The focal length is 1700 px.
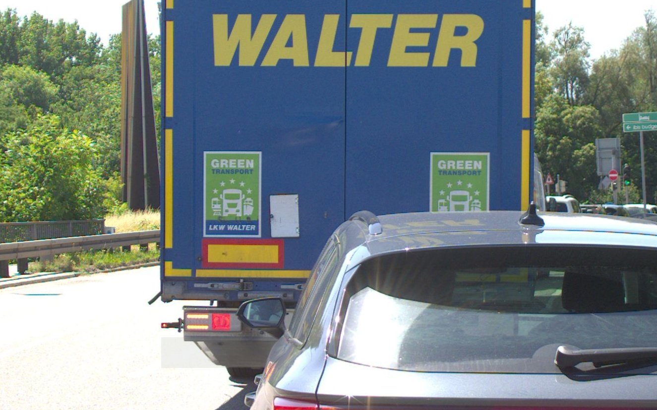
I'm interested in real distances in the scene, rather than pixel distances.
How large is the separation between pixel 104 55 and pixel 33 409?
2660 mm

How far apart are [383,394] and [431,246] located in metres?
0.86

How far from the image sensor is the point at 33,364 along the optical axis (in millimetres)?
15623

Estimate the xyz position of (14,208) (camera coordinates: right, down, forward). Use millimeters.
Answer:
(-7907, 77, 42583)

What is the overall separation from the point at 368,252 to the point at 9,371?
34.4 feet

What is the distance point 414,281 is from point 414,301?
0.06 meters

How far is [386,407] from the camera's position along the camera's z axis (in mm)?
4204

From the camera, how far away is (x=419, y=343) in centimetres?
439

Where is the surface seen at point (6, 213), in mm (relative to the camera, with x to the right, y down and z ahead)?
(-8089, 211, 42521)

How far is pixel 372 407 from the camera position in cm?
424

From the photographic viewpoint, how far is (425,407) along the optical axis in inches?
166

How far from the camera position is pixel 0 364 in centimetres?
1562

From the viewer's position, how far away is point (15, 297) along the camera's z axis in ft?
88.1

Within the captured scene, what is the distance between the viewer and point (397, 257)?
4.85 meters

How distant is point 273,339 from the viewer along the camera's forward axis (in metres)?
7.14

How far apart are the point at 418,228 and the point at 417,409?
65.9 inches

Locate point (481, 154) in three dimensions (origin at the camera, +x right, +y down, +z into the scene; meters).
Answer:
(1.03, -0.34, 11.44)
